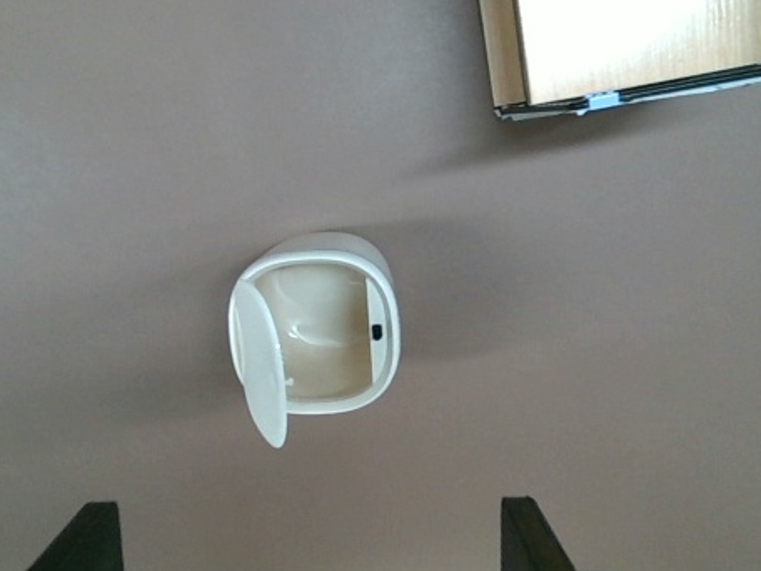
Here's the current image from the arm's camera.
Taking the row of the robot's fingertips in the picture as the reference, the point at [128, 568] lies below it.
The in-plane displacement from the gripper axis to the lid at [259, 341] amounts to 68 mm to the left and 45 mm down.
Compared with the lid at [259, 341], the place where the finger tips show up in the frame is lower.
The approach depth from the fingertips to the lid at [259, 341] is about 341 mm.
